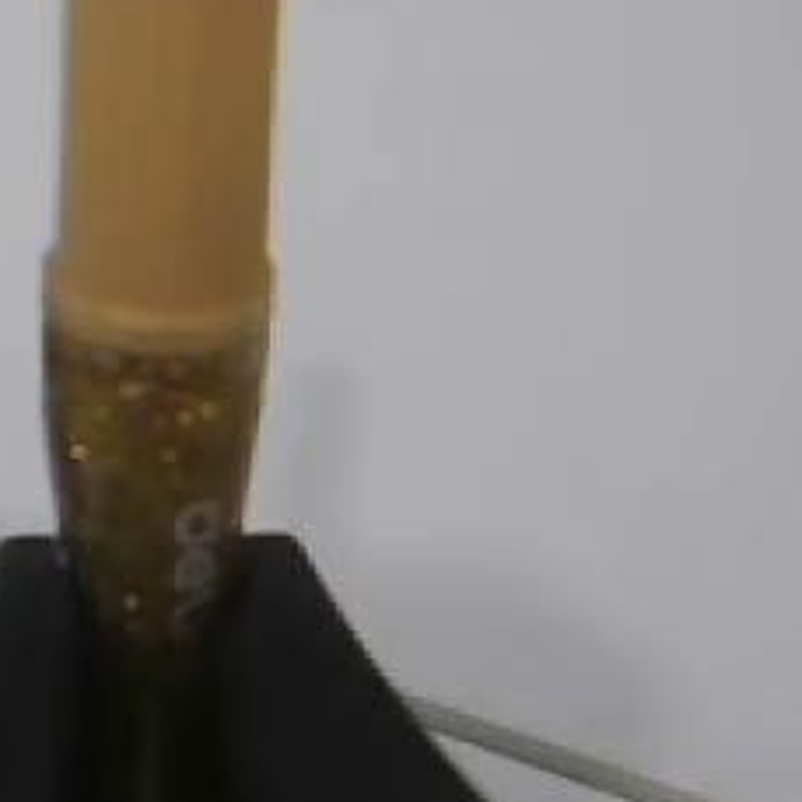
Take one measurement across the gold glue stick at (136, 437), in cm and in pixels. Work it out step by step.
True span ≈ 1.2 cm
Edge pixels: (52, 435), (255, 442)
Span in the image = √((255 − 52)² + (442 − 435)²) = 203 px
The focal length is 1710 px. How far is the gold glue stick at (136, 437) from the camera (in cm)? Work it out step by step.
Depth = focal length × true span ÷ span in the image = 1710 × 1.2 ÷ 203 = 10.1 cm
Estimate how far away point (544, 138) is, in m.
0.392
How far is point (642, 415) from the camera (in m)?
0.333
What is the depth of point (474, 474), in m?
0.324
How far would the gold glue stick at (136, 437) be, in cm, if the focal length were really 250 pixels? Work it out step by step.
Depth = focal length × true span ÷ span in the image = 250 × 1.2 ÷ 203 = 1.5 cm
